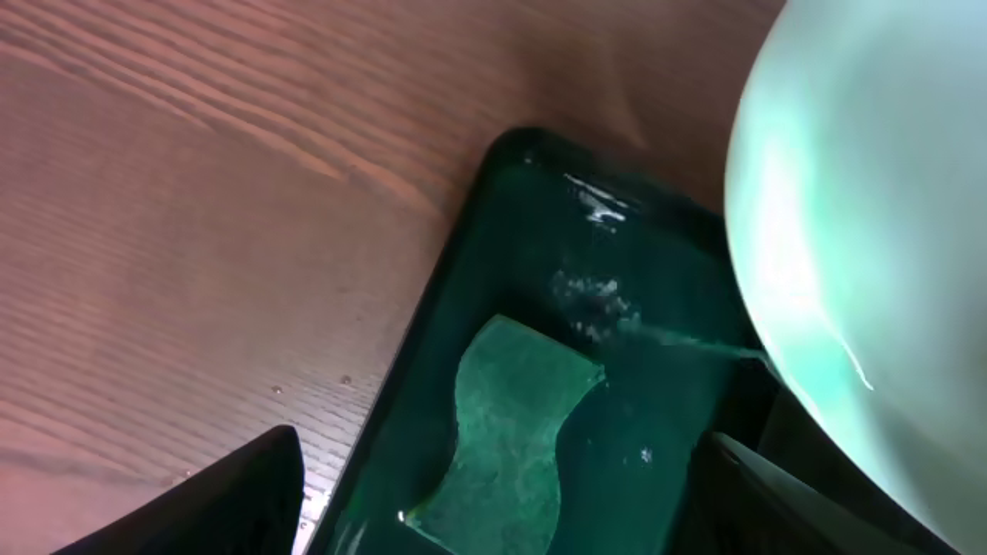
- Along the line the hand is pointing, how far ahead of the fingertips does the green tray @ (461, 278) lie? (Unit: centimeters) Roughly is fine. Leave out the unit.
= 18
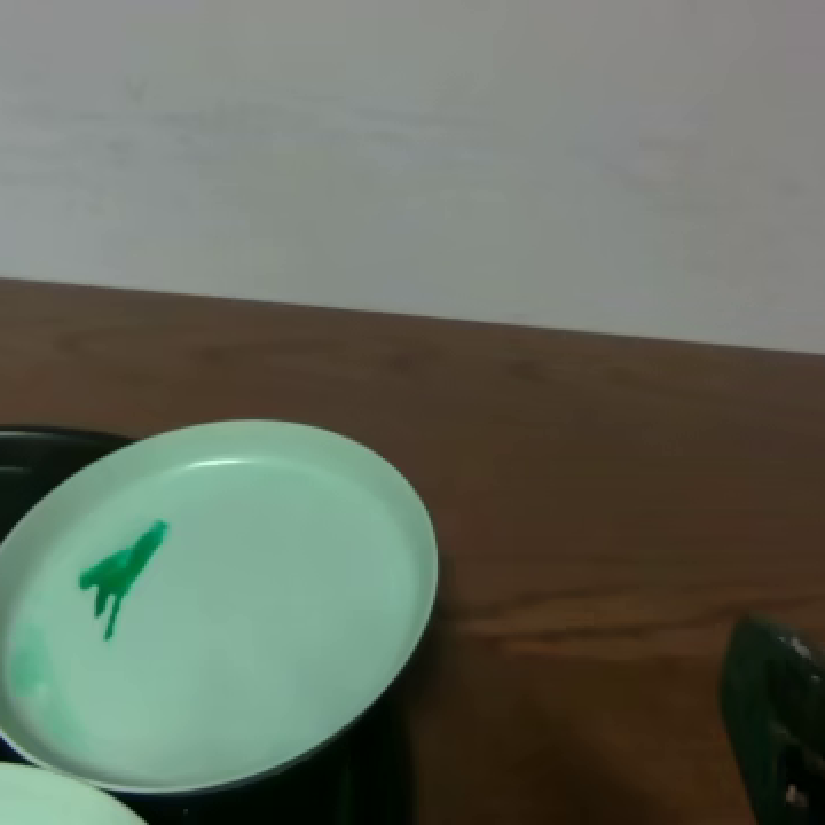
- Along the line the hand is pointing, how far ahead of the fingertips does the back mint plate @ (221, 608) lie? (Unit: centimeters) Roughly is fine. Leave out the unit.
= 17
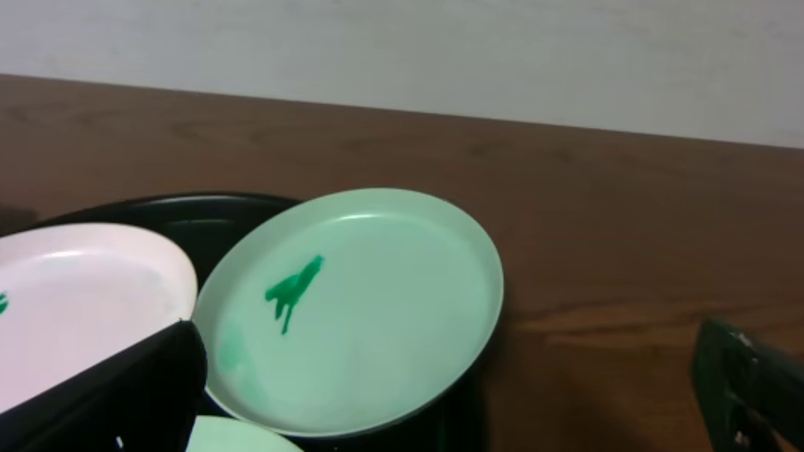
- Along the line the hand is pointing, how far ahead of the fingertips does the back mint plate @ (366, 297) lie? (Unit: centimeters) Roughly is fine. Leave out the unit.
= 18
